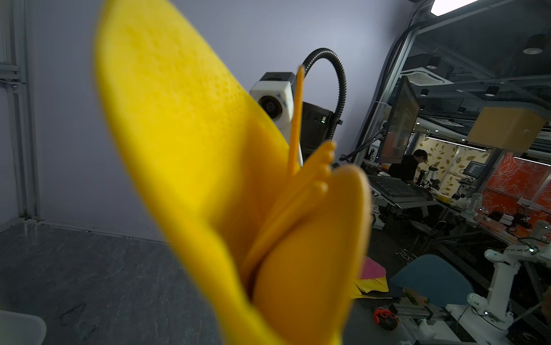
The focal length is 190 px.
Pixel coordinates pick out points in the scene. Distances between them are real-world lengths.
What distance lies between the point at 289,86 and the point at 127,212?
0.771 metres

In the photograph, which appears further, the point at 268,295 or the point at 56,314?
the point at 56,314

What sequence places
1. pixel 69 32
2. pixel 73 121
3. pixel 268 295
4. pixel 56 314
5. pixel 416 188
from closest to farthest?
1. pixel 268 295
2. pixel 56 314
3. pixel 69 32
4. pixel 73 121
5. pixel 416 188

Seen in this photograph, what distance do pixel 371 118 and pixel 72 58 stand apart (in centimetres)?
91.0

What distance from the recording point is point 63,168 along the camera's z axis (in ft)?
1.968

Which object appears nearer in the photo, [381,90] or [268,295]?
[268,295]

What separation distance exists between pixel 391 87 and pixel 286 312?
0.778 metres

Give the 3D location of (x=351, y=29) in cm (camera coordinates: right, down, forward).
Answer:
(22.8, -41.2, 61.0)

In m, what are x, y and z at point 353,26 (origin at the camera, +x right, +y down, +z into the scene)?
(0.233, -0.421, 0.607)

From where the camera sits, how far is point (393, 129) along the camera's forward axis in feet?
1.928

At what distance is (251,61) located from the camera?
0.591 m

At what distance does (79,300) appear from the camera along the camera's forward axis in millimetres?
443

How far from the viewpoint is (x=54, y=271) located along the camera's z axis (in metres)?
0.478

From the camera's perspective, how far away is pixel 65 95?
54.4 cm

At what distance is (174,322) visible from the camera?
46.3 centimetres

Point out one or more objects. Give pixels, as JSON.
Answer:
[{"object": "thin orange strip", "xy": [296, 113]}]

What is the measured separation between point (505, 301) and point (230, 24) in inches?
48.84

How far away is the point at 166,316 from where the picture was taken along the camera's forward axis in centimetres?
46.9
